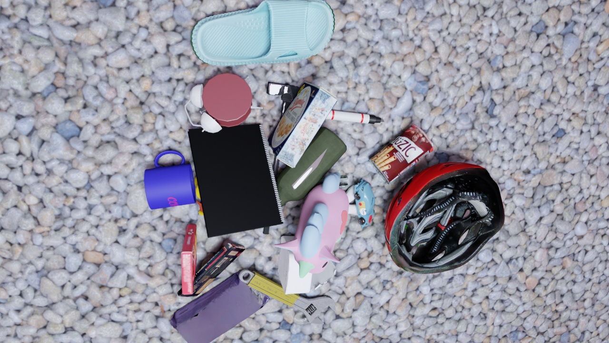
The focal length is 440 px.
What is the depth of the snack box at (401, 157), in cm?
93.0
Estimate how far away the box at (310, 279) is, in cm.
94.5
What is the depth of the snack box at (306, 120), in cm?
81.5
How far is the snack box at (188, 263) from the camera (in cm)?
87.1
